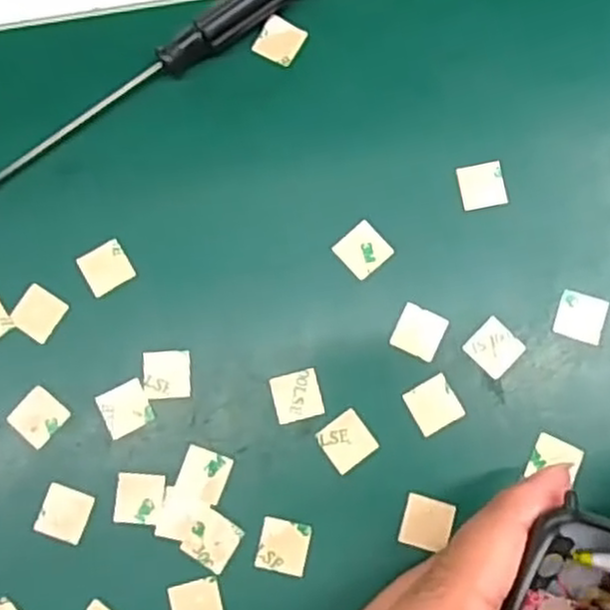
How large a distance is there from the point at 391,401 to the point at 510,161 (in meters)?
0.093

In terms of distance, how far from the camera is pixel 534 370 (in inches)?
9.75

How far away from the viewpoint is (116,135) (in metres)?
0.268

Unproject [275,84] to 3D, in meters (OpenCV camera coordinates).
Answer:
(-0.011, -0.080, 0.268)

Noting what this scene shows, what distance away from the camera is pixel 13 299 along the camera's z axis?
0.262 metres

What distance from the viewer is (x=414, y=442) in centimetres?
24.7

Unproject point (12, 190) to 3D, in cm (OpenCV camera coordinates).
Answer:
(-10.2, -4.0, 26.7)

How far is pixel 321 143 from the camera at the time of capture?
0.265m

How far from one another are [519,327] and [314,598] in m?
0.109

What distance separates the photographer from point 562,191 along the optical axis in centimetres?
25.5

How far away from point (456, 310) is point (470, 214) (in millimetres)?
34

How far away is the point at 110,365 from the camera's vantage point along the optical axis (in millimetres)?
257

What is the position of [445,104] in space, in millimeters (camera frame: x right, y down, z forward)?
(50, -71, 261)

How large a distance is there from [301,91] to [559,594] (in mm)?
180

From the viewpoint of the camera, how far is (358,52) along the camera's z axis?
0.870 ft

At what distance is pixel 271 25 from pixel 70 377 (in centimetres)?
14.2

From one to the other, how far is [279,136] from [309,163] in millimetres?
15

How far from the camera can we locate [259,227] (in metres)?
0.262
